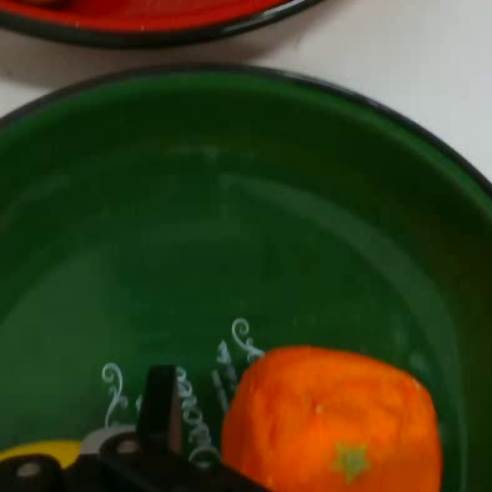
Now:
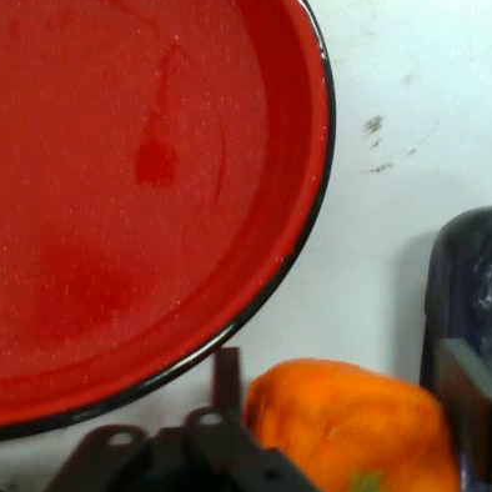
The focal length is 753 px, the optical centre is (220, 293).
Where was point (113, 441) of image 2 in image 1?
on the gripper
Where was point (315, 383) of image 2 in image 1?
moved
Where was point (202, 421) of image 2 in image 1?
on the gripper
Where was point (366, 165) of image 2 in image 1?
out of view
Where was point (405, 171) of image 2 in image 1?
out of view
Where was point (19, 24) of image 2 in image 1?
out of view
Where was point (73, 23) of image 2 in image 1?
out of view
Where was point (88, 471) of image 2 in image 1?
on the gripper
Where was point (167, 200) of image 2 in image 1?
out of view
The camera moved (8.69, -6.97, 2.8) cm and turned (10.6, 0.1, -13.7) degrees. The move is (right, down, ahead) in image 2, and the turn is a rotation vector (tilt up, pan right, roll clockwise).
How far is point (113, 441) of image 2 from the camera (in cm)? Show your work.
Same point in image 1: it moves with the camera, so can't triangulate
Estimated depth: about 13.8 cm
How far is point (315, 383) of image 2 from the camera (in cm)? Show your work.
Same point in image 1: it moved, so can't triangulate
Estimated depth: about 17.3 cm
